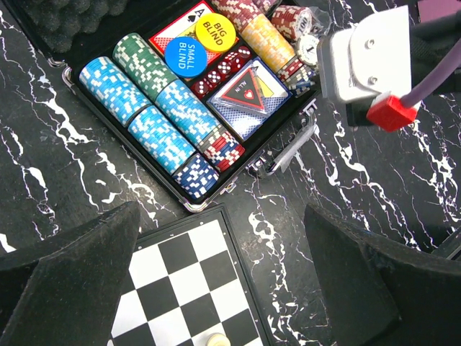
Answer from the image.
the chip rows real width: 4 cm
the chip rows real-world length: 18 cm
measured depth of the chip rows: 30 cm
